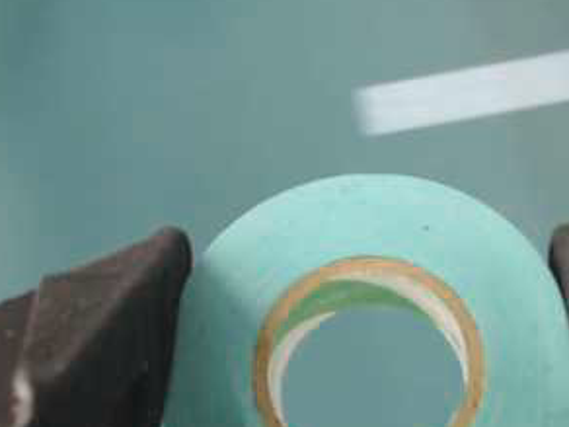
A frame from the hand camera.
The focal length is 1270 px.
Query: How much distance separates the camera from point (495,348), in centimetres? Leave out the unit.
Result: 15.4
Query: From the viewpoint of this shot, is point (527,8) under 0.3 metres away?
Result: no
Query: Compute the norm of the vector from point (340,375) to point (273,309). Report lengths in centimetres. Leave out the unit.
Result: 18.2
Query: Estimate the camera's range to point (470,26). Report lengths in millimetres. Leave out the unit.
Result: 392
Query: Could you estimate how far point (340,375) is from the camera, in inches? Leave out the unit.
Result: 13.3
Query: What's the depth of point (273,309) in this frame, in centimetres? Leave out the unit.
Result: 16.1
